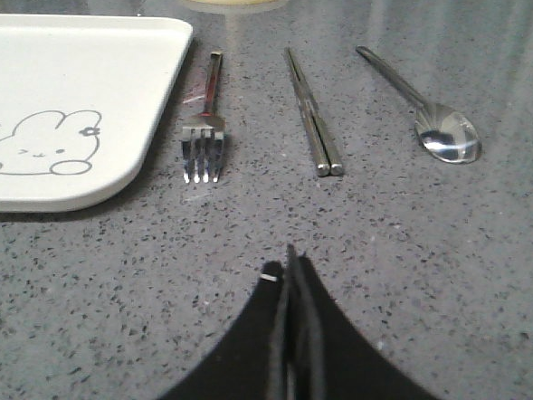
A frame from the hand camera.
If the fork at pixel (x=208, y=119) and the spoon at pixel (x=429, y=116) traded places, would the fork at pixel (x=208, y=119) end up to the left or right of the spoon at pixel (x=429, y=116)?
right
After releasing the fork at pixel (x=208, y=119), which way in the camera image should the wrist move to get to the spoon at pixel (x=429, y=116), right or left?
right
